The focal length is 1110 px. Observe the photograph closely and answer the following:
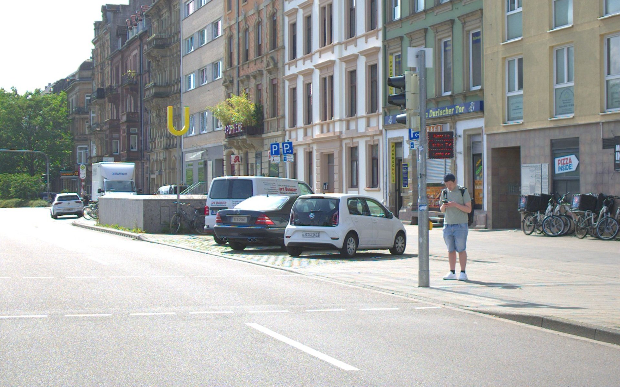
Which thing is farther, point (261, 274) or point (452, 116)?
point (452, 116)

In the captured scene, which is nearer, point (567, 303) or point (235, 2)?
point (567, 303)

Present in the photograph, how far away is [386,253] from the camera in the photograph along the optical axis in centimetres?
2691

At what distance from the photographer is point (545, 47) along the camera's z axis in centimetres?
3530

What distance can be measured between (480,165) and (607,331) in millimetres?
29724

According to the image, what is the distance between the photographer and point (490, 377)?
8.87 meters

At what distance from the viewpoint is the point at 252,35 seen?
69.4m

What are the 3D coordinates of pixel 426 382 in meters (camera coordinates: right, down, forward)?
(0.92, 1.50, 8.64)

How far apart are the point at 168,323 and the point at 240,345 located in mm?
1761

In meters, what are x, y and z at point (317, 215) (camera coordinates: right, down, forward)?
(0.22, 0.60, 25.67)

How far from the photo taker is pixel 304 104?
2384 inches

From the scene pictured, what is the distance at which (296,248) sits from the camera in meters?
26.1

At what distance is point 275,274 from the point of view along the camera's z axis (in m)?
19.7

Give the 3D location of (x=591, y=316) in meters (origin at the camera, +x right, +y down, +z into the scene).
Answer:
(3.12, 1.39, 12.20)

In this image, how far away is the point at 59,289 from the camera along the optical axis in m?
15.7

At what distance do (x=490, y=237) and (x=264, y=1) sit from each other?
120 ft

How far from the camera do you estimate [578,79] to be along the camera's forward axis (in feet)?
109

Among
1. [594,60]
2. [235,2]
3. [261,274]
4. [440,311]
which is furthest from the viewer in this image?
[235,2]

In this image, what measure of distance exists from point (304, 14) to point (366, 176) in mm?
12235

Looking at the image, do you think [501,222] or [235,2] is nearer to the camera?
[501,222]

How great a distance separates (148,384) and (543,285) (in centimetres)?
1040

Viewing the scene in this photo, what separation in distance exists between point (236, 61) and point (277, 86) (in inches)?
408

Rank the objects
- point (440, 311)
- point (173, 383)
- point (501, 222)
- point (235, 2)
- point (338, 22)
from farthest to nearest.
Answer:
1. point (235, 2)
2. point (338, 22)
3. point (501, 222)
4. point (440, 311)
5. point (173, 383)
